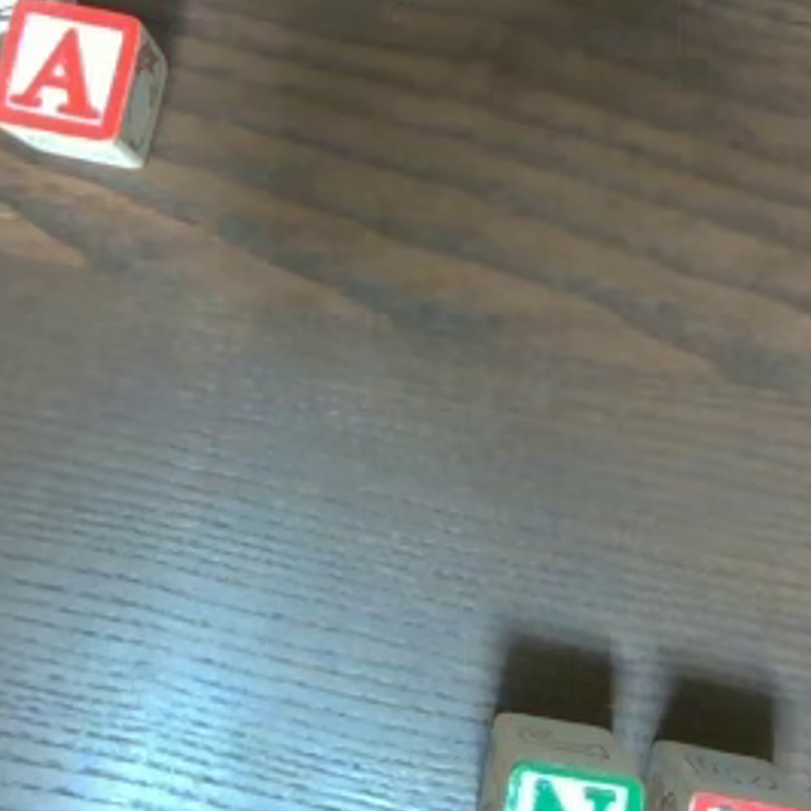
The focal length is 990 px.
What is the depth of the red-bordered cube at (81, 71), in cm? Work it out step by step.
Physical size ≈ 3.3 cm
Edges: (65, 153), (94, 9)
Apparent size = √((94 − 65)² + (153 − 9)²) = 147 px
Distance from the camera = focal length × physical size ÷ apparent size = 990 × 3.3 ÷ 147 = 22.2 cm
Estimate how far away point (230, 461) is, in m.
0.246
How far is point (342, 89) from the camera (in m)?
0.254
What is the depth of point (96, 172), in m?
0.252
